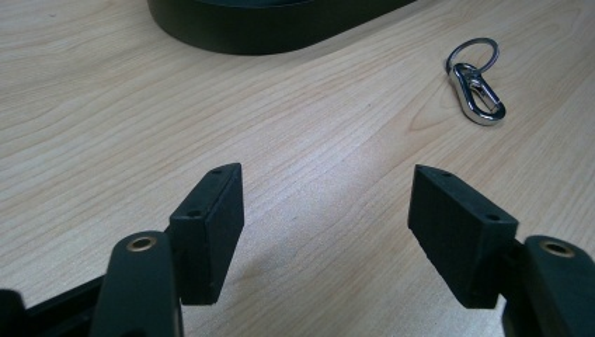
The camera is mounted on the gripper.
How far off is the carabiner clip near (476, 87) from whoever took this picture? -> The carabiner clip near (476, 87) sits about 18.4 cm away.
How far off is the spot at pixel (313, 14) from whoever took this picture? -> The spot at pixel (313, 14) sits about 19.3 cm away.
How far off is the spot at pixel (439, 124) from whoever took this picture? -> The spot at pixel (439, 124) sits about 17.1 cm away.
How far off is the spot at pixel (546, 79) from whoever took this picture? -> The spot at pixel (546, 79) sits about 20.4 cm away.
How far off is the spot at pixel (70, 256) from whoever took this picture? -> The spot at pixel (70, 256) sits about 11.5 cm away.
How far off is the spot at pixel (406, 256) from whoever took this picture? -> The spot at pixel (406, 256) sits about 12.4 cm away.
